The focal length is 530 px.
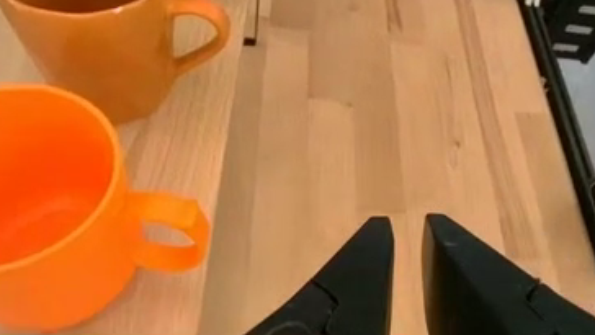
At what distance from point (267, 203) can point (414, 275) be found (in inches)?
5.86

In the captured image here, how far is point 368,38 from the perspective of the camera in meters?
0.630

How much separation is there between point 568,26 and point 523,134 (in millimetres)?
391

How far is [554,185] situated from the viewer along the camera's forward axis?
21.16 inches

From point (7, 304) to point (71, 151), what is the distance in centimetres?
7.2

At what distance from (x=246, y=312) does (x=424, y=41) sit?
39.0cm

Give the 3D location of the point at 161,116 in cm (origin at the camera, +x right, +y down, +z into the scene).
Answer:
(-8.8, -3.4, 35.8)

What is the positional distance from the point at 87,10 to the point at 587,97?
185.5 cm

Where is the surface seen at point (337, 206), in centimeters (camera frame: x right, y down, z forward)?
(3.9, 3.7, 50.1)

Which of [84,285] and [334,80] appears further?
[334,80]

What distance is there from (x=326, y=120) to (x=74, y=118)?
1.120ft

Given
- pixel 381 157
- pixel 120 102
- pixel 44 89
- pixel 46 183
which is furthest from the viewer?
pixel 381 157

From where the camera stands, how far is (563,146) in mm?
570

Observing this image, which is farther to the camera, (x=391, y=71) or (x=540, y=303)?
(x=391, y=71)

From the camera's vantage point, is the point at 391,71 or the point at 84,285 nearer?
the point at 84,285

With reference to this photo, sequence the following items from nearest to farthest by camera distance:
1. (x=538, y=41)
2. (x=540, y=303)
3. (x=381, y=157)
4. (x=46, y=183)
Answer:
(x=540, y=303) → (x=46, y=183) → (x=381, y=157) → (x=538, y=41)

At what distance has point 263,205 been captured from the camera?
495 millimetres

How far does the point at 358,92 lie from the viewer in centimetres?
58.2

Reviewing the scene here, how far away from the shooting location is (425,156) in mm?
541

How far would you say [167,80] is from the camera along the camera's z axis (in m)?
0.345

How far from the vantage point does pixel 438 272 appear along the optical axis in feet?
0.289

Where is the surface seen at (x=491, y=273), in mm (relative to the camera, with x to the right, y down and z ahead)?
(29, 16, 77)

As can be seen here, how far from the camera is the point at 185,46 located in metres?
0.367
